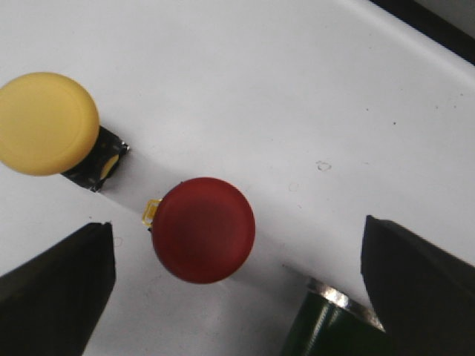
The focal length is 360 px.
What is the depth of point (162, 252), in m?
0.130
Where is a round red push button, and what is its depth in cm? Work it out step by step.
Pixel: (204, 228)
Opposite edges: (157, 257), (249, 203)
Size in pixels = sqrt((249 - 157)**2 + (257 - 203)**2) = 107 px
Actual size ~ 3.9 cm
Distance from the camera = focal length * actual size / size in pixels = 360 * 3.9 / 107 = 13.1 cm
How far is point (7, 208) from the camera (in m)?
0.194
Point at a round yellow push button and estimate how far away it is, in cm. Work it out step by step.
Pixel: (47, 123)
Opposite edges: (50, 73), (50, 174)
Size in pixels = 174 - 73 = 101 px
Actual size ~ 3.8 cm
Distance from the camera = focal length * actual size / size in pixels = 360 * 3.8 / 101 = 13.5 cm
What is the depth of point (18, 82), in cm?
13.3
